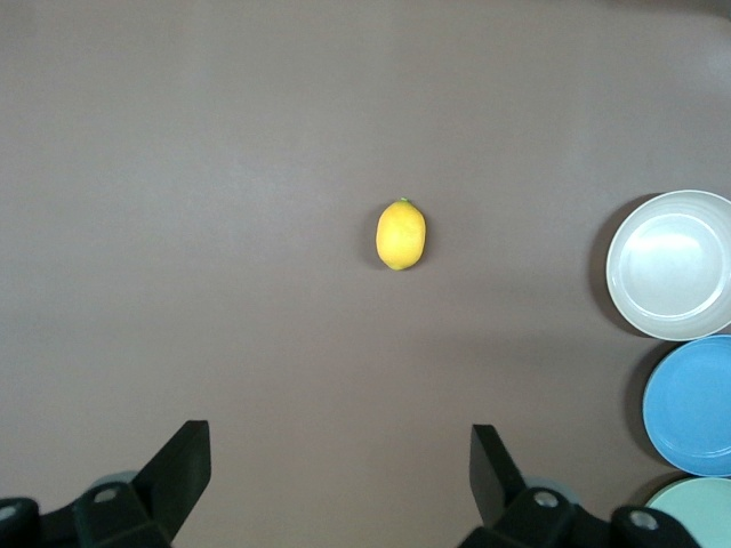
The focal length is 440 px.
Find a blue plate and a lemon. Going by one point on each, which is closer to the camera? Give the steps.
Blue plate: pixel (687, 405), depth: about 61.2 cm
Lemon: pixel (402, 225), depth: about 55.1 cm
Depths: 55.1 < 61.2
Closer: lemon
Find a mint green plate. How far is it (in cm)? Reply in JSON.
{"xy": [699, 501], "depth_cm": 61.5}
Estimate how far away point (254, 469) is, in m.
0.649
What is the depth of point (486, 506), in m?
0.130
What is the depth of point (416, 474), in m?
0.641
